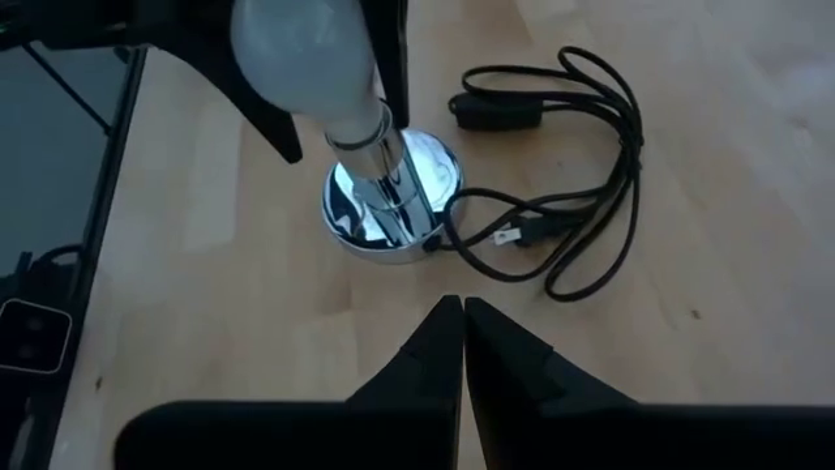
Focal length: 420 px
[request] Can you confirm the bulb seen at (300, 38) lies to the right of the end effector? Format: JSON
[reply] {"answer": false}
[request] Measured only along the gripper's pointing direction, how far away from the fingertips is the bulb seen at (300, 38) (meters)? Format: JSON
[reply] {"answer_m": 0.085}
